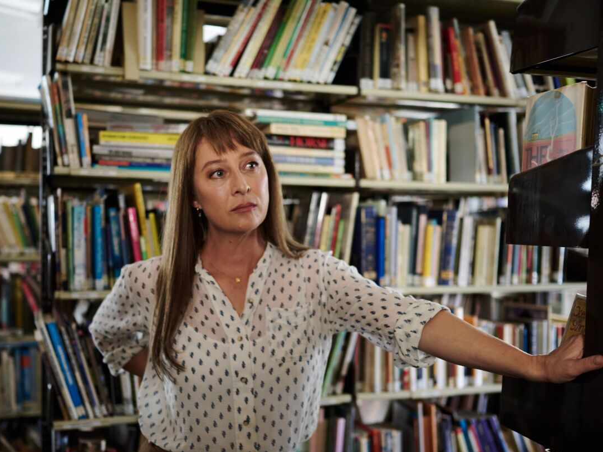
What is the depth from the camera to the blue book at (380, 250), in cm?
228.1
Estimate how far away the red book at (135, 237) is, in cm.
207.8
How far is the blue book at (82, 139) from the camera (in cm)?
201.4
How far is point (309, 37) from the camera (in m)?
2.191
